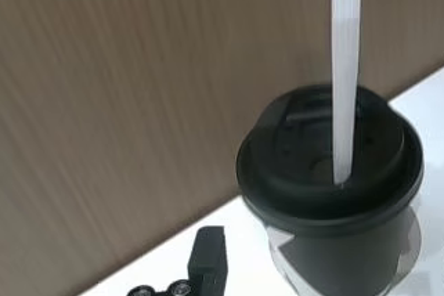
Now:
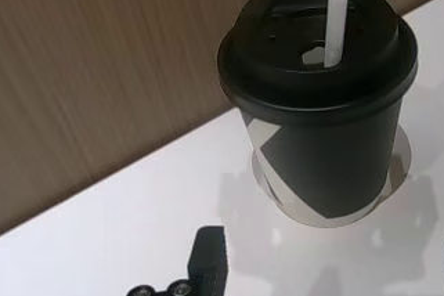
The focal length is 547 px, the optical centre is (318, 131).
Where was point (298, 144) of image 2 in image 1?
[312, 249]
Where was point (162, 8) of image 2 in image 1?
[182, 106]
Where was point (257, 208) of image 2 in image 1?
[274, 293]
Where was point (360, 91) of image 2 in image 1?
[369, 203]
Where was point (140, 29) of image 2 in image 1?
[161, 126]
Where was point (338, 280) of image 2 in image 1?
out of view
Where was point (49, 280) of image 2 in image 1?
out of view
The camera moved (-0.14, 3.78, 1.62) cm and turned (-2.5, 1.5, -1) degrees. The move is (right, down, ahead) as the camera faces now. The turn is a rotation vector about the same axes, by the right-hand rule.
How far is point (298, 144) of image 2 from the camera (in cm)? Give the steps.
In image 1: (312, 249)
Lens distortion: small
Corrected for the turn = (312, 249) rotated by (2.5, -1.5, 1) degrees = (296, 224)
Shift in y = 224 - 144 = 80 px
Pixels from centre = 224 - 131 = 93 px
Depth = (focal length * move down - pixels from centre * move ahead) / shift = (547 * 3.78 - 93 * 1.62) / 80 = (2067.66 - 150.66) / 80 = 1917 / 80 = 24.0 cm
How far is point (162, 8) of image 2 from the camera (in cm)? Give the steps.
In image 1: (182, 106)
Lens distortion: small
Corrected for the turn = (182, 106) rotated by (2.5, -1.5, 1) degrees = (167, 79)
Shift in y = 79 - 8 = 71 px
Pixels from centre = 79 - 131 = -52 px
Depth = (focal length * move down - pixels from centre * move ahead) / shift = (547 * 3.78 - (-52) * 1.62) / 71 = (2067.66 - (-84.24)) / 71 = 2151.9 / 71 = 30.3 cm
